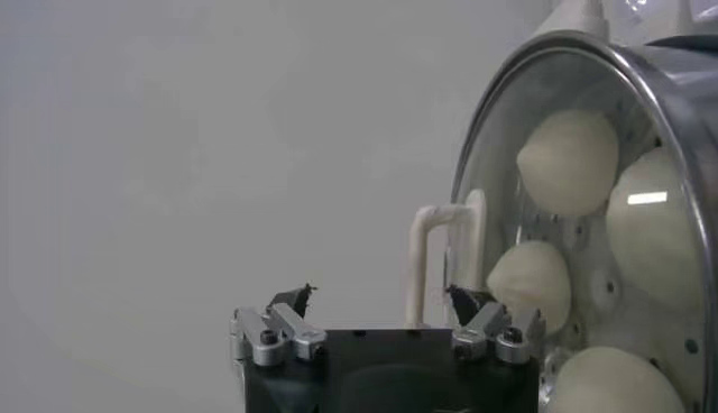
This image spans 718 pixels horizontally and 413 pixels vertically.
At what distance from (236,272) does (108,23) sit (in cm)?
41.5

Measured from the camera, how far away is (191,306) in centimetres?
49.7

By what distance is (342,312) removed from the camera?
0.522 metres

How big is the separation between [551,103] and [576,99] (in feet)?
0.053

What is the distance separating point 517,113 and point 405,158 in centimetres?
28.2

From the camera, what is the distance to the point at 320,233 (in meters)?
0.532

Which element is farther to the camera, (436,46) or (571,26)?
(436,46)

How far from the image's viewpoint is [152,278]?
1.624ft

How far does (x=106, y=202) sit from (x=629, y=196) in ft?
1.893

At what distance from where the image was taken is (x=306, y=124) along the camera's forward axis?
0.555m

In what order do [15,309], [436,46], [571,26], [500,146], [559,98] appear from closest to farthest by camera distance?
[571,26], [559,98], [500,146], [15,309], [436,46]

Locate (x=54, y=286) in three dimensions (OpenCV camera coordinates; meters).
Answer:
(-0.401, 0.103, 0.478)

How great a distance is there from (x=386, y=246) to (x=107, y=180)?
1.312 ft

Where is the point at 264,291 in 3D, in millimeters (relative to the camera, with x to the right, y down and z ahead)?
(-135, 115, 513)

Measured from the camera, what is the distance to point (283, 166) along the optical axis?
0.540m

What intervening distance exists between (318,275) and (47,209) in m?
0.375

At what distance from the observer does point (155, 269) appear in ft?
1.630

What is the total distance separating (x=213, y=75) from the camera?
0.546 metres

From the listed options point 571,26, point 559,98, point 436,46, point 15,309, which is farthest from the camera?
point 436,46

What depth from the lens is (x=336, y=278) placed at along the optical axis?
526mm

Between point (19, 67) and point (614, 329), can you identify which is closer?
point (614, 329)

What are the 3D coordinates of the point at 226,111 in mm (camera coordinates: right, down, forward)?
(-198, -141, 540)

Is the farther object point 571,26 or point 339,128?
point 339,128
